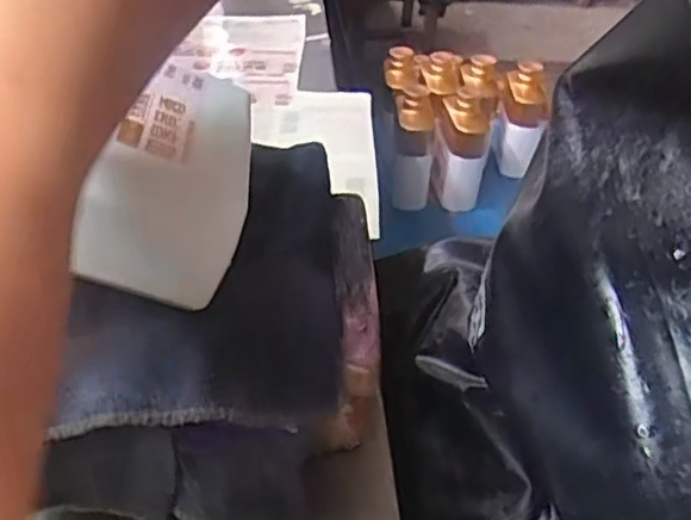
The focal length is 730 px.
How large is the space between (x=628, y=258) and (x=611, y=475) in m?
0.066

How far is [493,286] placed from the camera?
297 mm

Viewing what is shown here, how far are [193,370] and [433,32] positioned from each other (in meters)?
2.305

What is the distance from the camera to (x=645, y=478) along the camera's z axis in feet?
0.675

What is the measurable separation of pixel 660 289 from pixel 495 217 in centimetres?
90.8

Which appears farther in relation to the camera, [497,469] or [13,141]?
[497,469]

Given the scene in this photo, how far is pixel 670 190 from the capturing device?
216mm

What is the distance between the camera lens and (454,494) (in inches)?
13.14

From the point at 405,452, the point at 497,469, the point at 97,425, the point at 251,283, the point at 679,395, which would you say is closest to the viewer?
the point at 679,395

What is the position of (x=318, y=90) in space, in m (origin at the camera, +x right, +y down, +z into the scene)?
(-0.024, -0.149, 0.636)

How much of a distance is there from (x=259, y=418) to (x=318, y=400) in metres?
0.024

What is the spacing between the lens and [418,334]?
413 millimetres

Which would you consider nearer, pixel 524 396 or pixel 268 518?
pixel 524 396

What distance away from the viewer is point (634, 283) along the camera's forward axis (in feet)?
0.731

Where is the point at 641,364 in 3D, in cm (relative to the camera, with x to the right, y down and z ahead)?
(8.8, 3.1, 21.6)

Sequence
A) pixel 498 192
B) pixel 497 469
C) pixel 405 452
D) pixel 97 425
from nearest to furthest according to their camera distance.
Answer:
1. pixel 97 425
2. pixel 497 469
3. pixel 405 452
4. pixel 498 192

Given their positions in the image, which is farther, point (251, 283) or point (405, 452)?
point (405, 452)

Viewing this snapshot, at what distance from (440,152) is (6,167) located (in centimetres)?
100.6

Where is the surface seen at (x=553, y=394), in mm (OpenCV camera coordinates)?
(69, 44, 239)

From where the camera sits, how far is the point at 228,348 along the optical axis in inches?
10.09

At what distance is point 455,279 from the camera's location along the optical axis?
435 millimetres

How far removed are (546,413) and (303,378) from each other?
86 mm

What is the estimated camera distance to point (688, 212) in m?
0.210
